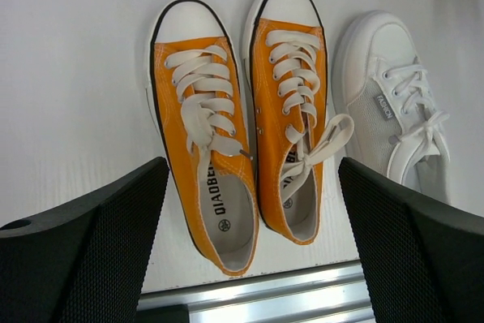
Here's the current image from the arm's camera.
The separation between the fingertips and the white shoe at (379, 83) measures twenty-one centimetres.
